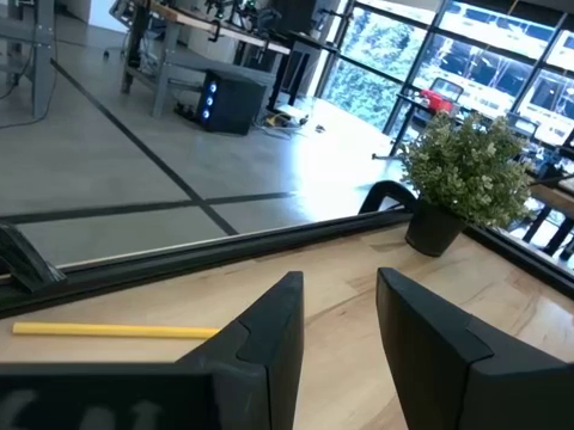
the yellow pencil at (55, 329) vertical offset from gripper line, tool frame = down 102 mm
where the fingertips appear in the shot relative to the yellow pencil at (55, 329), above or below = above
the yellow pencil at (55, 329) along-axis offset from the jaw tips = 121 mm
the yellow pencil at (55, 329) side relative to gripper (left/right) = left
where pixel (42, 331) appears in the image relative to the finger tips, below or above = below
